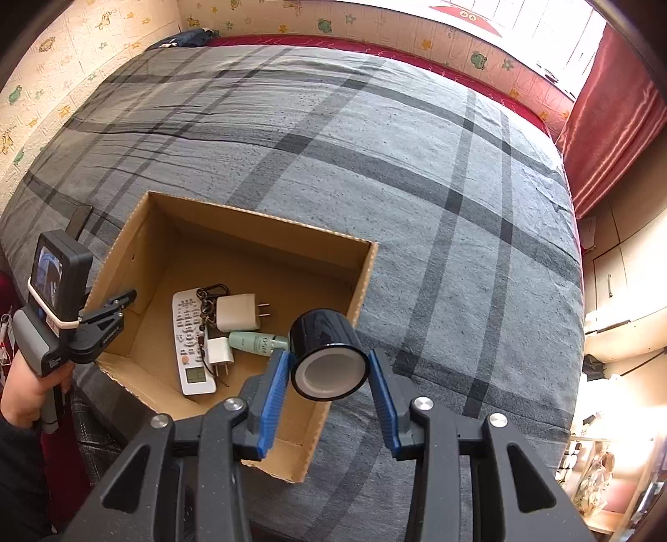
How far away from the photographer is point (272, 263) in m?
0.337

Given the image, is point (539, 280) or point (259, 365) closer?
point (259, 365)

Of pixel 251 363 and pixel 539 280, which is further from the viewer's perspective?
pixel 539 280

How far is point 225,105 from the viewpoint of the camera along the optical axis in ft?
1.596

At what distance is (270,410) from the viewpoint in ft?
0.249

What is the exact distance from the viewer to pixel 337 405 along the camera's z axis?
283 mm

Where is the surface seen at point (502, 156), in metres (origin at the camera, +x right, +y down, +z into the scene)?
(0.418, -0.321, 0.452)

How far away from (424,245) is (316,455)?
32.1cm

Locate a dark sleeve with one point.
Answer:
[21,471]

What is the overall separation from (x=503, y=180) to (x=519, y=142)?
0.234m

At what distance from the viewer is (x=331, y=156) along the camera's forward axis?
41.3 centimetres

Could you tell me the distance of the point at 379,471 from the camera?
0.251 metres

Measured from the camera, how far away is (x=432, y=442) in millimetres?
56

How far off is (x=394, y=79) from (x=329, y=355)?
75.7cm

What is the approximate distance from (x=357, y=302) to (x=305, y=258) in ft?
0.312

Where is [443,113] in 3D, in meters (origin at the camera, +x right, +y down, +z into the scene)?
(0.285, -0.438, 0.482)

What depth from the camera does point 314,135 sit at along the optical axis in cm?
43.2

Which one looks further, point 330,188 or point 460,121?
point 460,121
